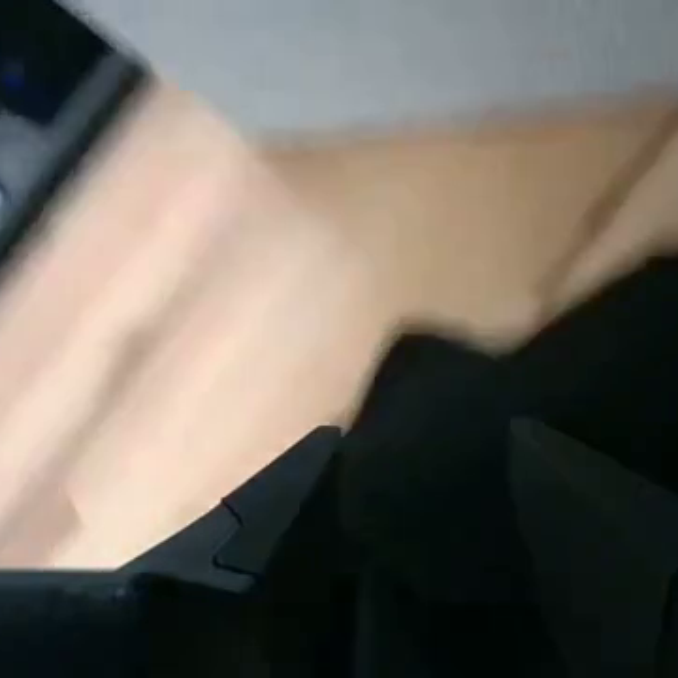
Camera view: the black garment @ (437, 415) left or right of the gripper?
right
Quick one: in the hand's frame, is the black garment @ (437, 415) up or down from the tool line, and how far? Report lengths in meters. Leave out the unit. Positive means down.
0.025
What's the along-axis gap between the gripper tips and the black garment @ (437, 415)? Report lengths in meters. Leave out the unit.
0.065
